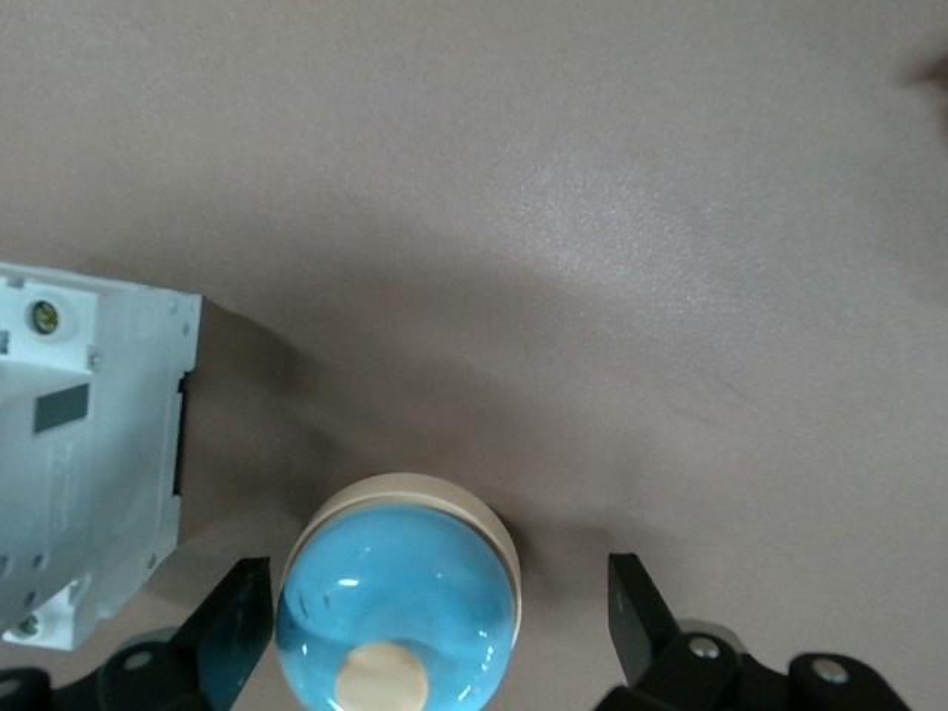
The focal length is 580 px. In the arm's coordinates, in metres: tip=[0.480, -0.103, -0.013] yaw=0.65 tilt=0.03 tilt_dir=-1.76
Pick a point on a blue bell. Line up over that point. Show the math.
Blue bell: at (397, 594)
Where the gripper would land: (439, 566)
Gap right in the image ≈ -0.006 m
Gap up in the image ≈ 0.012 m (as if seen from straight overhead; perspective puts the point's pixel below the landing spot)
Image right, in the arm's axes = (cos(yaw), sin(yaw)) = (cos(0.65), sin(0.65)) = (0.796, 0.605)
Image up, in the arm's axes = (-sin(yaw), cos(yaw)) = (-0.605, 0.796)
Move = gap right * image right + gap up * image up = -0.006 * (0.796, 0.605) + 0.012 * (-0.605, 0.796) = (-0.012, 0.006) m
New position = tip + move = (0.480, -0.103) + (-0.012, 0.006) = (0.468, -0.097) m
Distance to move = sqrt((-0.012)^2 + 0.006^2) = 0.013 m
Lined up to begin with (within 0.02 m)? 0.013 < 0.02, so yes
